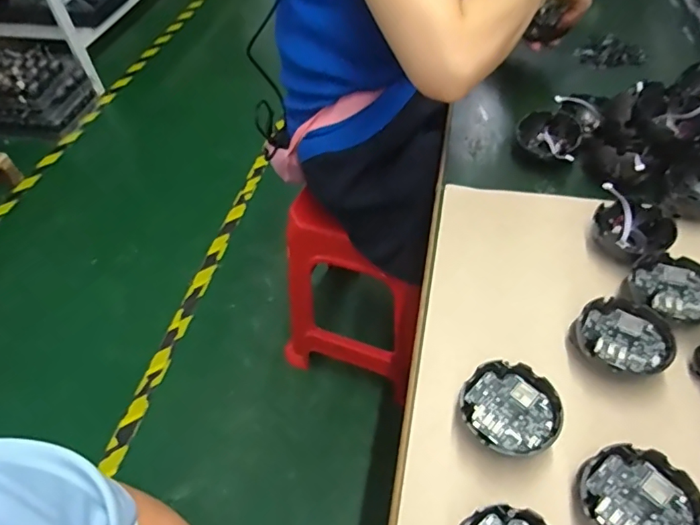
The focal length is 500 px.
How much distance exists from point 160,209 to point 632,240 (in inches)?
59.86

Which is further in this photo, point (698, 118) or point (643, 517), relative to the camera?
point (698, 118)

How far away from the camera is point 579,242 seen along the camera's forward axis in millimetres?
499

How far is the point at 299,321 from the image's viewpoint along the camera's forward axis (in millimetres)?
1143

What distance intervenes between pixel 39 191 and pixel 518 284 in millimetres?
1845

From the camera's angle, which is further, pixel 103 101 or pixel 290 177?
pixel 103 101

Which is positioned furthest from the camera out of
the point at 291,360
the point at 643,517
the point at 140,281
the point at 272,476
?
the point at 140,281

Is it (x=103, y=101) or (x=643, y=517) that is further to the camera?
(x=103, y=101)

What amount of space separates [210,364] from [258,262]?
33.9 cm

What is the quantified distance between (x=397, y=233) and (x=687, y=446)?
48.4 centimetres

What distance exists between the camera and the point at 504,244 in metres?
0.514

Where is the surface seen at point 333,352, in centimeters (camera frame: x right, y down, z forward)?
(-3.8, 20.6, 112.8)

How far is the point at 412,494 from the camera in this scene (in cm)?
35.9

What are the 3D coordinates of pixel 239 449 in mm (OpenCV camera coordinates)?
(-257, 436, 1154)

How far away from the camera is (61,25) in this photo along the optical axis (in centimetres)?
202.7

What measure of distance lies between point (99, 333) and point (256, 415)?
504 mm

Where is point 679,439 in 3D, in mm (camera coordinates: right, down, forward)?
(247, 133, 371)

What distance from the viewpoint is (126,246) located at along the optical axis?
156.7 cm

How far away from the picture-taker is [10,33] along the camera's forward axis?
2.046 m

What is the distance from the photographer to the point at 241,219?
1.620 meters

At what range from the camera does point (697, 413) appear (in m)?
0.384

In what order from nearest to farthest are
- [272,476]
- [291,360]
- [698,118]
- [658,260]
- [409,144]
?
[658,260]
[698,118]
[409,144]
[272,476]
[291,360]

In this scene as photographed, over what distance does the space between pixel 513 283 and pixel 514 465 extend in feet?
0.583
